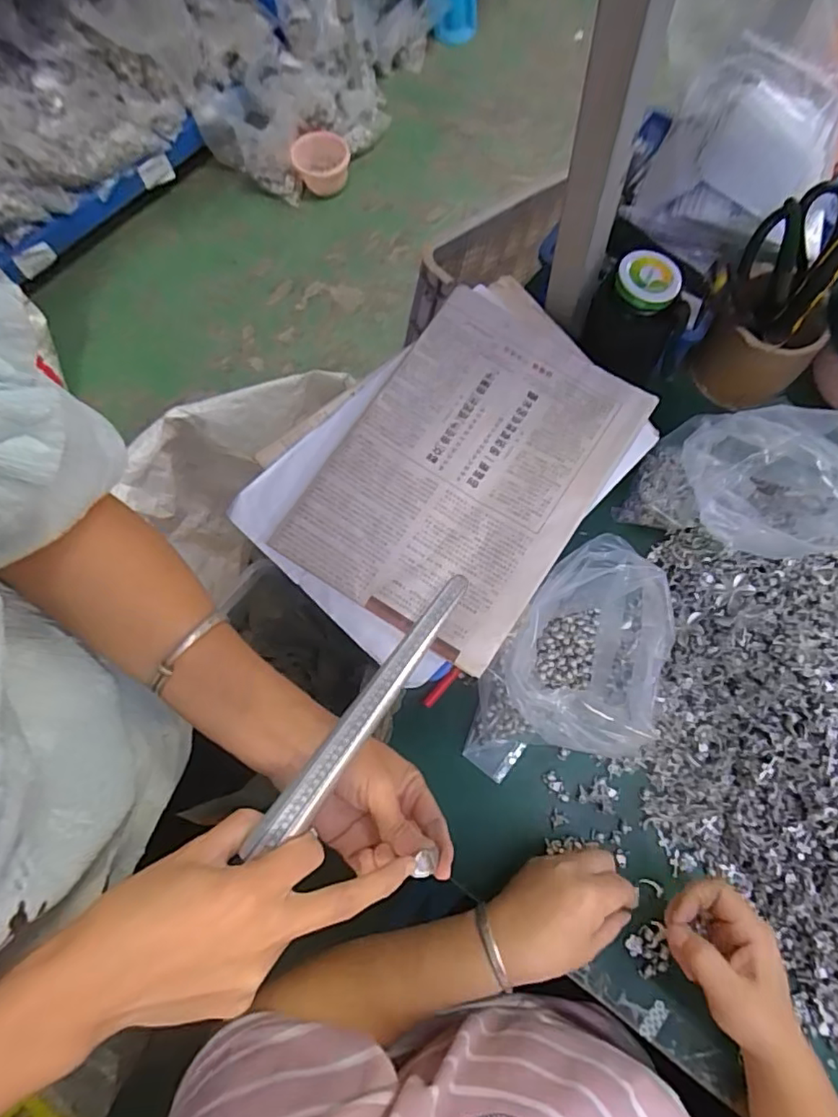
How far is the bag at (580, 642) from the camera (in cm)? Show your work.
Endpoints: (641, 557), (493, 781)
Physical size ≈ 21.5 cm
Apparent size = √((641 - 493)² + (781 - 557)²) = 268 px
Focal length ≈ 580 px
Distance from the camera = focal length · physical size / apparent size = 580 · 21.5 / 268 = 46.5 cm
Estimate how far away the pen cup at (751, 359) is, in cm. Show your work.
Endpoints: (822, 303), (745, 409)
Physical size ≈ 12.8 cm
Apparent size = √((822 - 745)² + (409 - 303)²) = 131 px
Distance from the camera = focal length · physical size / apparent size = 580 · 12.8 / 131 = 56.7 cm
